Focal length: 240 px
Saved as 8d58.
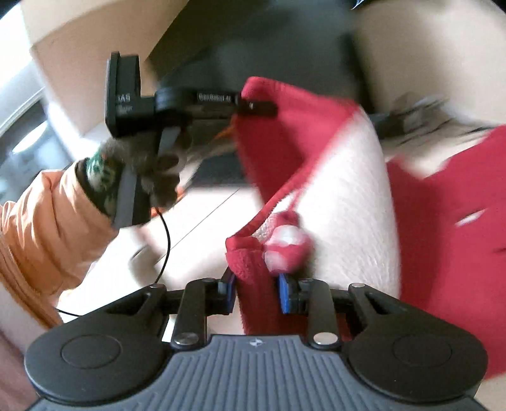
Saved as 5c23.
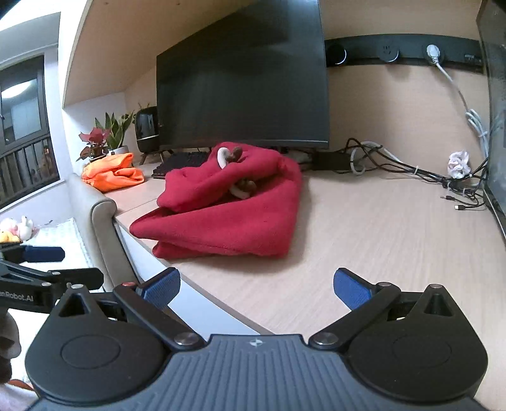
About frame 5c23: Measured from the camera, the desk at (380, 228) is 33 cm away.
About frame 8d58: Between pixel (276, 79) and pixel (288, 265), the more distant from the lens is pixel (276, 79).
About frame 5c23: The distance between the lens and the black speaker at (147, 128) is 108 cm.
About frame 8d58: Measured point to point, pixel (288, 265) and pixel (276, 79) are 34 cm apart.
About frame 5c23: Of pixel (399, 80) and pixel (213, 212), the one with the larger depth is pixel (399, 80).
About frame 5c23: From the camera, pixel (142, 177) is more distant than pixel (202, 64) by 16 cm.
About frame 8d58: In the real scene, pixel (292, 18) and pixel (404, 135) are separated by 29 cm, point to point.
